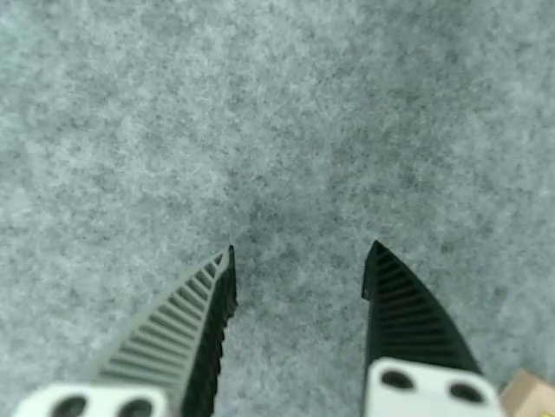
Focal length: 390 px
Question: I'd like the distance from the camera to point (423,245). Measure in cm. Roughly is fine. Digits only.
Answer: 14

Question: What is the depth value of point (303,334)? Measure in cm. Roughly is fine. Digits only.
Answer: 14

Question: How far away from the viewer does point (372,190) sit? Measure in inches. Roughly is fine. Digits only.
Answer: 5

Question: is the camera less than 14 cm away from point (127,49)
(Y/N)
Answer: Y

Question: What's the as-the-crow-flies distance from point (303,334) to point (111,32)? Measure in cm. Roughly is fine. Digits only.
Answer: 11

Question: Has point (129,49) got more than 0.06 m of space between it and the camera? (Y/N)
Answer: Y

